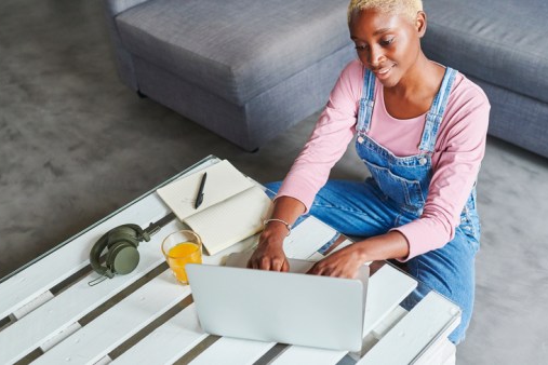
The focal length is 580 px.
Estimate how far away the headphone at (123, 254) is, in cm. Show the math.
Opposite edges: (92, 270), (149, 234)
Real size across the line of sight ≈ 13.8 cm
Size in pixels = sqrt((149 - 92)^2 + (270 - 234)^2) = 67 px
Distance = focal length * real size / size in pixels = 580 * 13.8 / 67 = 119.5 cm
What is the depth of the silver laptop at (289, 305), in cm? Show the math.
Opposite edges: (191, 294), (364, 308)
Real size across the line of sight ≈ 28.9 cm
Size in pixels = sqrt((364 - 191)^2 + (308 - 294)^2) = 174 px
Distance = focal length * real size / size in pixels = 580 * 28.9 / 174 = 96.3 cm
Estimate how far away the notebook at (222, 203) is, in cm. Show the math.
Opposite edges: (183, 223), (259, 184)
Real size across the line of sight ≈ 19.4 cm
Size in pixels = sqrt((259 - 183)^2 + (223 - 184)^2) = 85 px
Distance = focal length * real size / size in pixels = 580 * 19.4 / 85 = 132.4 cm
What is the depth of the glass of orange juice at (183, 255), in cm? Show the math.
Opposite edges: (182, 229), (182, 284)
Real size across the line of sight ≈ 11.2 cm
Size in pixels = 284 - 229 = 55 px
Distance = focal length * real size / size in pixels = 580 * 11.2 / 55 = 118.1 cm
